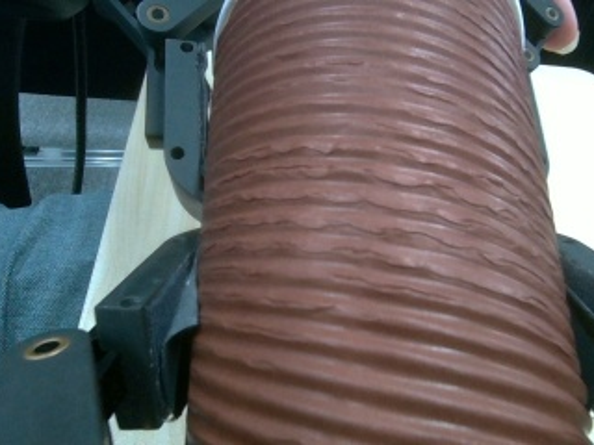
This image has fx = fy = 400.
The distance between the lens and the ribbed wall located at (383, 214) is 2.1 inches.
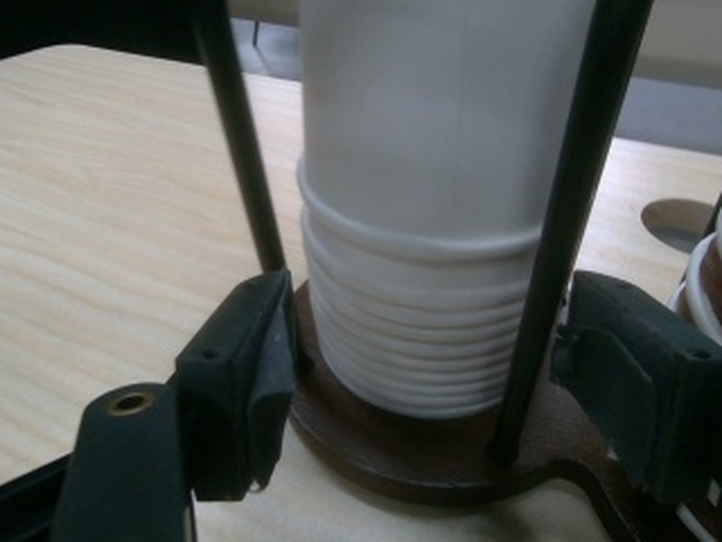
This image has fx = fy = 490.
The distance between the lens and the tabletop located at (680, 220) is 9.4 inches.
